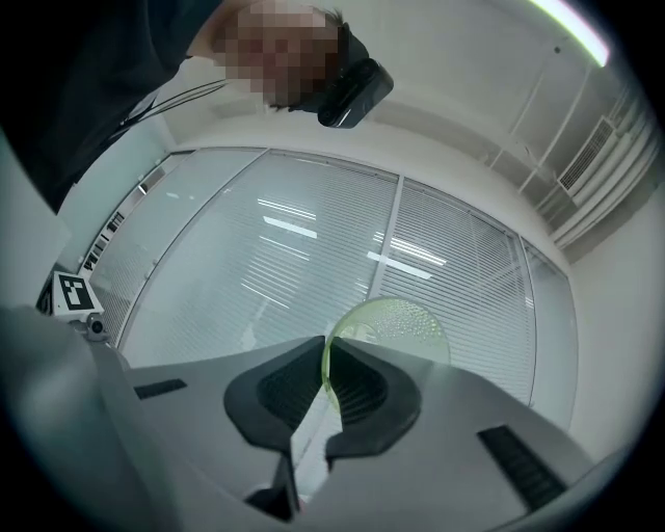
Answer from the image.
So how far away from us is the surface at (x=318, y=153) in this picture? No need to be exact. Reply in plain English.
Looks like 42 inches.
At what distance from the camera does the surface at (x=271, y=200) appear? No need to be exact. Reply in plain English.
It's 33 inches away.
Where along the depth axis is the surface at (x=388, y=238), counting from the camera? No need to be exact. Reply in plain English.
Looks like 28 inches.
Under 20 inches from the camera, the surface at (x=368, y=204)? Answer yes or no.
no
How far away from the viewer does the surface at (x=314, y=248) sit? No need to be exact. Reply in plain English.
27 inches.
